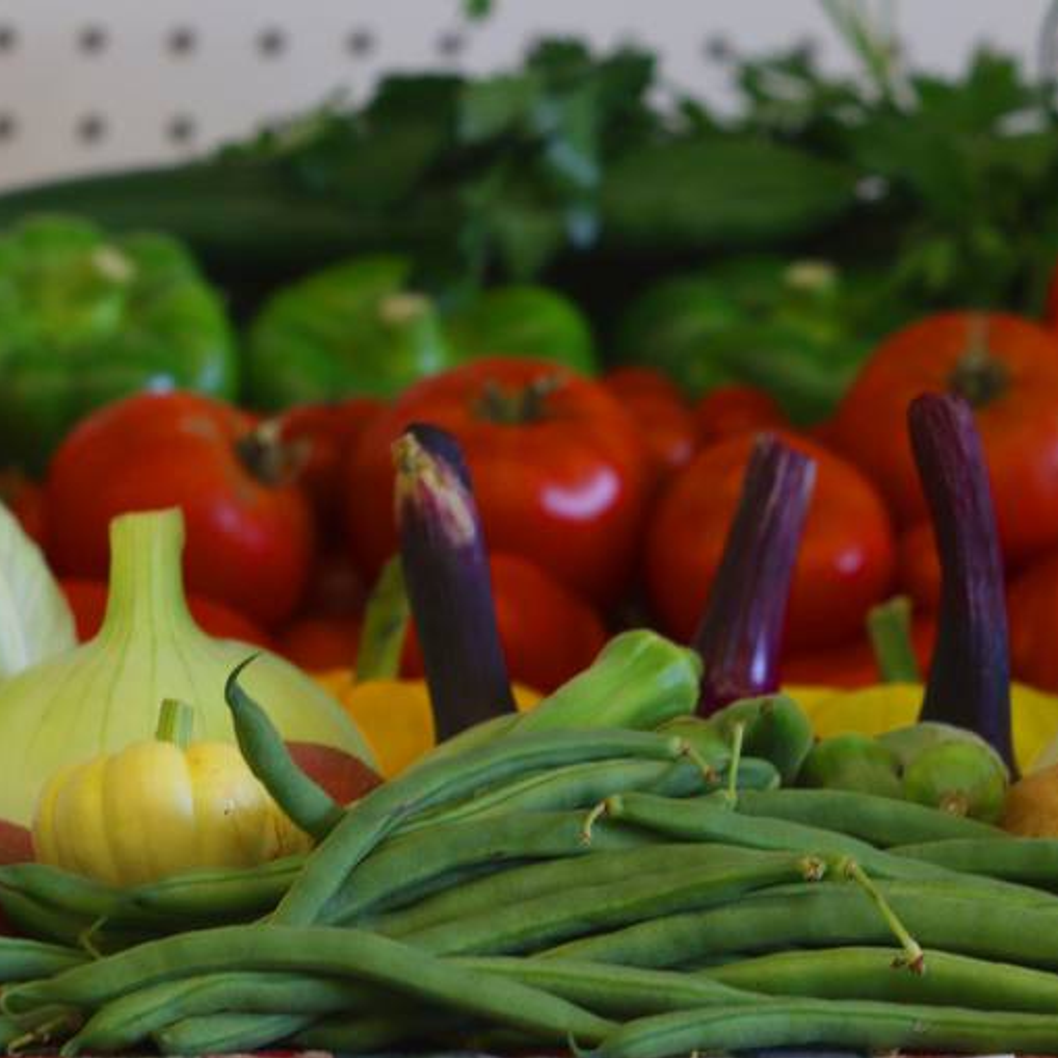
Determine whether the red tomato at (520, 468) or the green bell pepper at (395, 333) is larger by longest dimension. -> The green bell pepper
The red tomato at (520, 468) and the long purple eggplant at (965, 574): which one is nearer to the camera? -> The long purple eggplant
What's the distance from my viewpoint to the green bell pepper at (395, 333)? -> 1.142 metres
